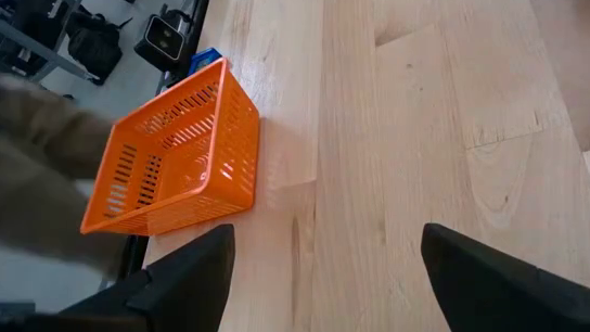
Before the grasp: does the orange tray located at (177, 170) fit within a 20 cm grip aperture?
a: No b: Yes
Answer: b
